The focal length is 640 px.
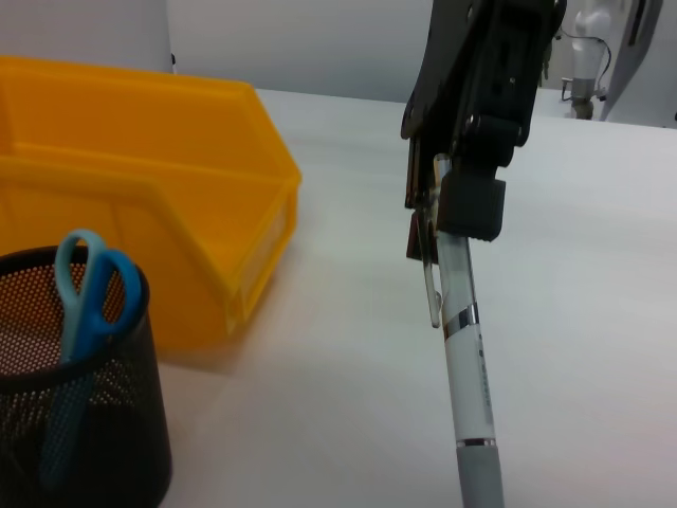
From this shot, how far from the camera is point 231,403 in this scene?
348mm

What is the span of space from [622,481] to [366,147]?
395 mm

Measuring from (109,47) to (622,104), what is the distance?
1.65m

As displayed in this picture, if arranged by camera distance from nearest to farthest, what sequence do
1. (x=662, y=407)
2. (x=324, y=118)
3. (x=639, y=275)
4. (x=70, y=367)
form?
(x=70, y=367) → (x=662, y=407) → (x=639, y=275) → (x=324, y=118)

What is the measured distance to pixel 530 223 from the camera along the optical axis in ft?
1.70

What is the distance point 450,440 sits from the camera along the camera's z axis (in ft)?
1.09

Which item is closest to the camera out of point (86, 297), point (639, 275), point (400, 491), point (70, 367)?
point (70, 367)

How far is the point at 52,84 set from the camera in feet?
1.42

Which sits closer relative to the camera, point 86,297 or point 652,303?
point 86,297

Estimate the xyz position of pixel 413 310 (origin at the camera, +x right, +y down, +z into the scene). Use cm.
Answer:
(5.3, 3.6, 42.0)

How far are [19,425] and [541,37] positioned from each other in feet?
0.73

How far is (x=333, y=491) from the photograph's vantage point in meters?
0.30

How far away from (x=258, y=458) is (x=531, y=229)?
0.979 feet

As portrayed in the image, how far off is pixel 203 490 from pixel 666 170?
0.51 m

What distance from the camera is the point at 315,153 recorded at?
0.61m

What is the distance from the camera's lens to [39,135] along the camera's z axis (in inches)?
17.88

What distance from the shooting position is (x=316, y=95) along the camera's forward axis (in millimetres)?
741

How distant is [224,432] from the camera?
33.2 centimetres

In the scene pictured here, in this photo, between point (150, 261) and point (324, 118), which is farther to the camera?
point (324, 118)

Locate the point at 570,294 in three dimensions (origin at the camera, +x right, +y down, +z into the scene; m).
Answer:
(0.162, 0.026, 0.440)

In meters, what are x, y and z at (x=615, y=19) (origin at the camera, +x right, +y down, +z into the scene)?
(0.731, -0.611, 1.679)

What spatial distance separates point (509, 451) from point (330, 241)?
8.34 inches
